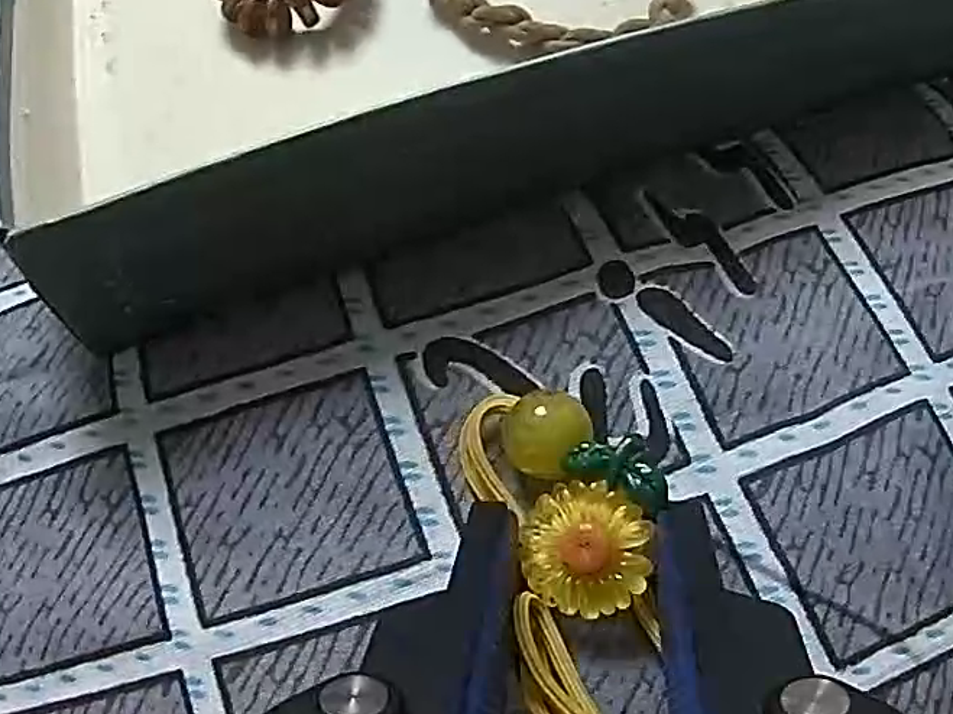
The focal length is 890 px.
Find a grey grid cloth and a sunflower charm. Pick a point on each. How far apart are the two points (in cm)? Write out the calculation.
Grey grid cloth: at (937, 392), depth ≈ 14.8 cm
Sunflower charm: at (583, 541), depth ≈ 12.2 cm
Difference in the image plane ≈ 6.4 cm
Depth difference = 14.8 - 12.2 = 2.6 cm
Total distance = √(difference in the image plane² + depth difference²) = √(6.4² + 2.6²) = 6.9 cm
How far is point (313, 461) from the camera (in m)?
0.14
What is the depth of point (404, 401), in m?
0.14
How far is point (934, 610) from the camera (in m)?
0.13
